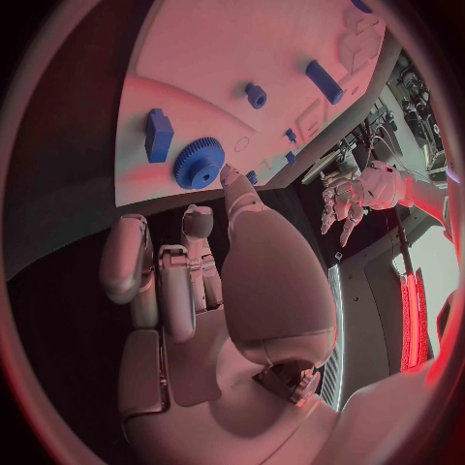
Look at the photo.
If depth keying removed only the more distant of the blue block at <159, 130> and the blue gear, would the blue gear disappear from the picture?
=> yes
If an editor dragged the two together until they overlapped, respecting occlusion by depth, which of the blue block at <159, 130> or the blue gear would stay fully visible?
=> the blue block
